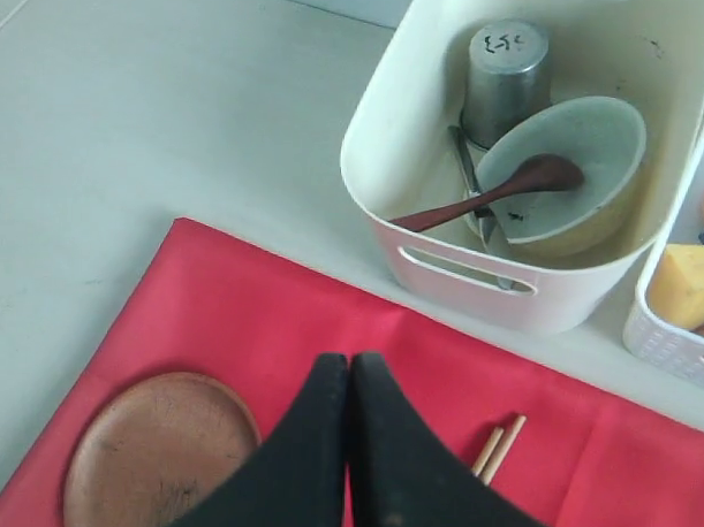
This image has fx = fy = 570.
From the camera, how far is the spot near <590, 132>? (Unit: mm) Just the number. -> 403
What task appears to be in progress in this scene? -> Tableware appears to be being moved between a bin and a red cloth.
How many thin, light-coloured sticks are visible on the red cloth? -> Two
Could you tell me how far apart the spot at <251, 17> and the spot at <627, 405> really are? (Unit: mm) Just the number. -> 499
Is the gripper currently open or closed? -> Closed
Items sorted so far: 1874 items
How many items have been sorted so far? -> 1874 items
